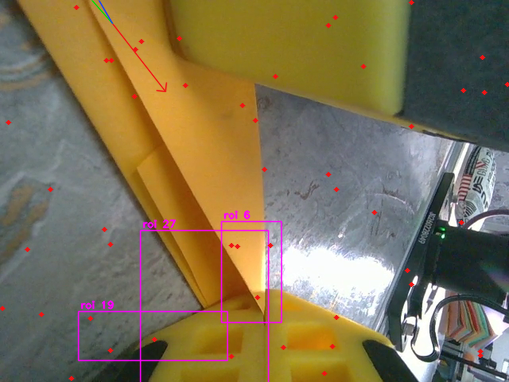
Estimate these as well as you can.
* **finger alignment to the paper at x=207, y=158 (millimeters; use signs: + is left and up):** [+13, +47]
